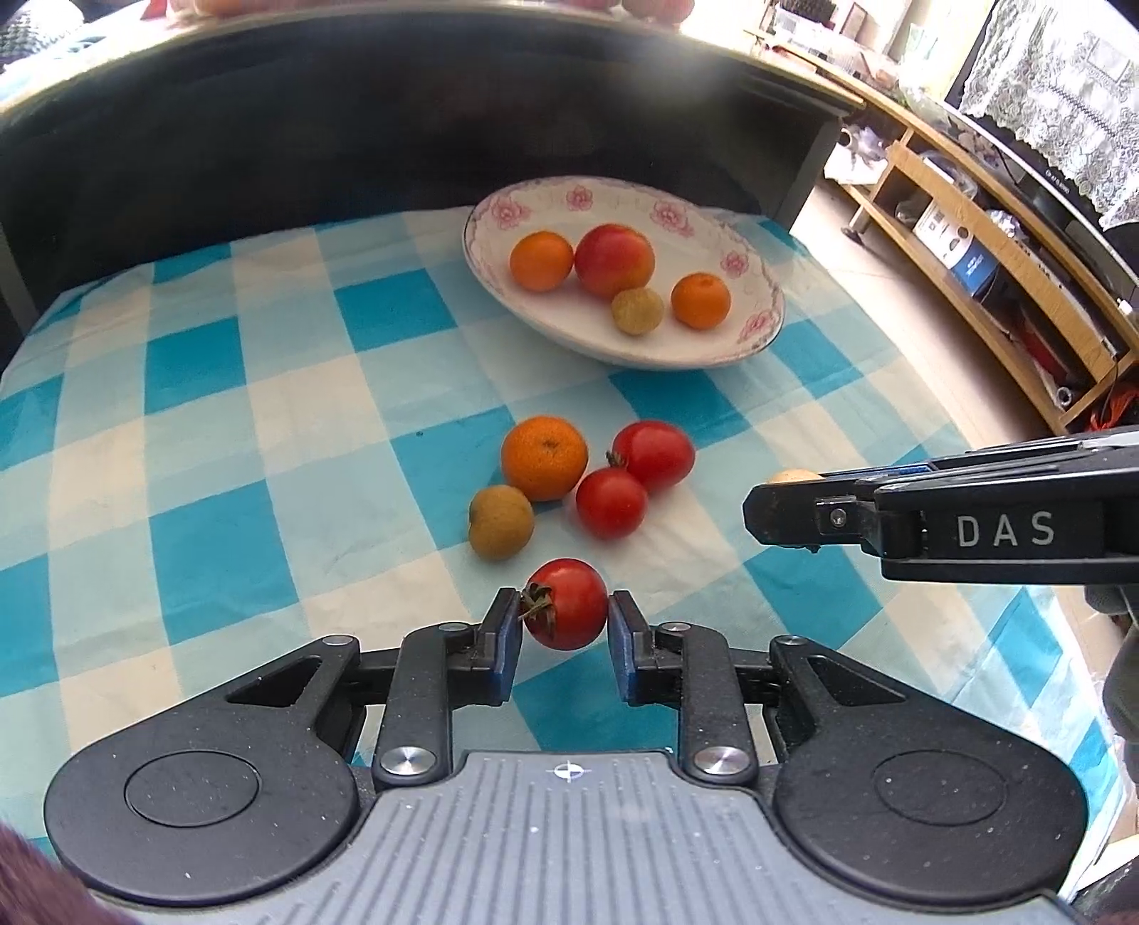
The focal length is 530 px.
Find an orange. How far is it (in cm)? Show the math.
Pixel: (543, 451)
Opposite edges: (509, 431), (577, 482)
Size in the image = √((577 - 509)² + (482 - 431)²) = 85 px
Physical size ≈ 3.2 cm
Distance = focal length · physical size / size in the image = 530 · 3.2 / 85 = 20.0 cm
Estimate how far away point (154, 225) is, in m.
0.226
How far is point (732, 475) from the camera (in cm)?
24.3
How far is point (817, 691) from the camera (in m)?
0.075
